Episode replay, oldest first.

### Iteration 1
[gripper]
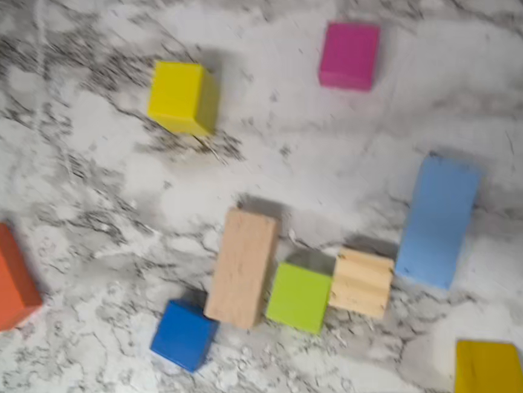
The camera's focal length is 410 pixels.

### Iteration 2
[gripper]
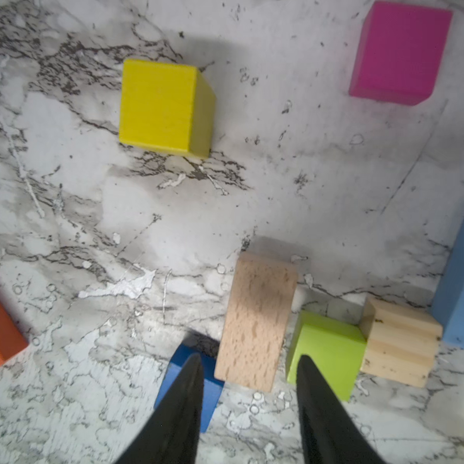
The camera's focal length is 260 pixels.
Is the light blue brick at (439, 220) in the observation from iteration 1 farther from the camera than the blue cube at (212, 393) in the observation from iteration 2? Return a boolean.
True
